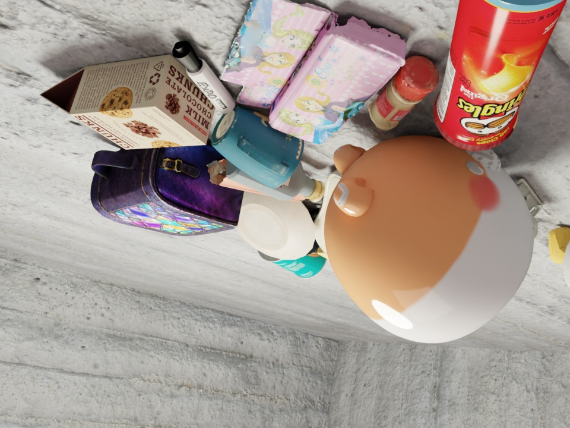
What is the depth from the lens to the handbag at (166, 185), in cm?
87.9
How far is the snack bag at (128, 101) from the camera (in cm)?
70.1
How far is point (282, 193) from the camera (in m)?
0.816
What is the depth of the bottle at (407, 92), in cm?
60.3
